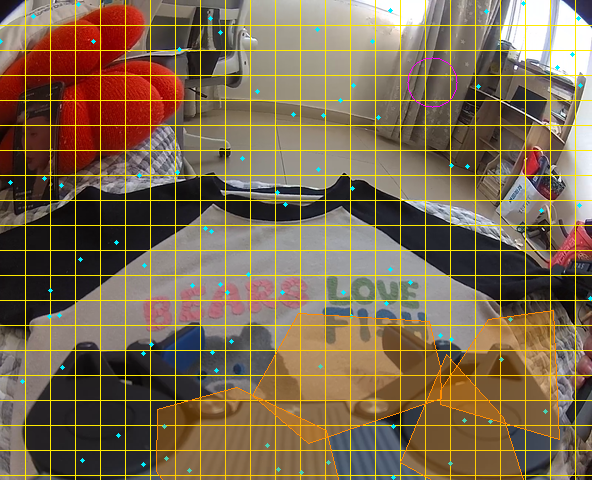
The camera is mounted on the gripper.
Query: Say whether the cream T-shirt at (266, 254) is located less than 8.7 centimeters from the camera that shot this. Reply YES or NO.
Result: NO.
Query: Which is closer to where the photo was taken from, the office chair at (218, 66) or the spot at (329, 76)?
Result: The office chair at (218, 66).
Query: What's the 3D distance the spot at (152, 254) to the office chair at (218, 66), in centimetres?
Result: 87.2 centimeters.
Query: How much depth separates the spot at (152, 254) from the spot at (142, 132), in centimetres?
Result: 12.2 centimeters.
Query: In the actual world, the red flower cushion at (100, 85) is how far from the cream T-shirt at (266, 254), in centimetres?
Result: 34.4 centimeters.
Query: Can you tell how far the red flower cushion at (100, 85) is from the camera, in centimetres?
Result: 25.4 centimeters.
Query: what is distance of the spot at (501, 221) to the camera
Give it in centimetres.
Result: 137.7 centimeters.
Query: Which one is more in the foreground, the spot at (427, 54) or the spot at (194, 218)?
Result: The spot at (194, 218).
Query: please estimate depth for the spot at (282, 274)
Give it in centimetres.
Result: 20.4 centimeters.
